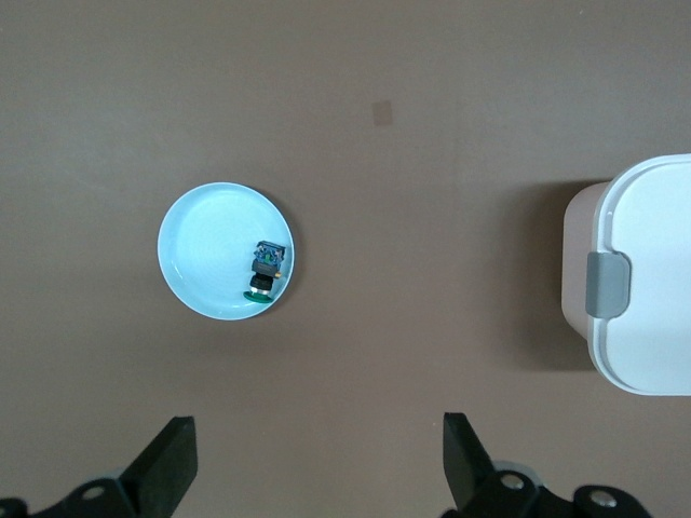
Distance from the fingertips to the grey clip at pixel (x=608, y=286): 35 cm.
